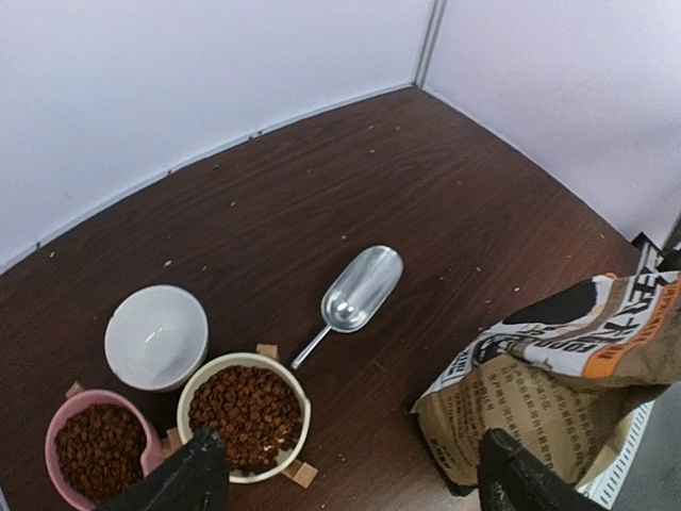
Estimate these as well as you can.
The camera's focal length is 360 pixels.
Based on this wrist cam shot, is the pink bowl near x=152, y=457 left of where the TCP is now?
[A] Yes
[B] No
[A] Yes
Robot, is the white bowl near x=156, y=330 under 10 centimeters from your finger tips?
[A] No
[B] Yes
[A] No
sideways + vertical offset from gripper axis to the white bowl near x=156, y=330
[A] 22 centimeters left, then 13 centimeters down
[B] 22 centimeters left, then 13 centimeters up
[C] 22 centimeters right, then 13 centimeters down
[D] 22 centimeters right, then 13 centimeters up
[A] 22 centimeters left, then 13 centimeters down
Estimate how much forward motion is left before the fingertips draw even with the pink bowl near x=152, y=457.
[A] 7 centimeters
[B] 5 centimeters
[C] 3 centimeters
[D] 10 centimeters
[D] 10 centimeters
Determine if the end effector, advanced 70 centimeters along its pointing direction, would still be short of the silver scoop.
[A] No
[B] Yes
[A] No
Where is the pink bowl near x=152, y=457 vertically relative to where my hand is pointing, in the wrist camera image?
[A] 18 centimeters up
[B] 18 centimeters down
[B] 18 centimeters down
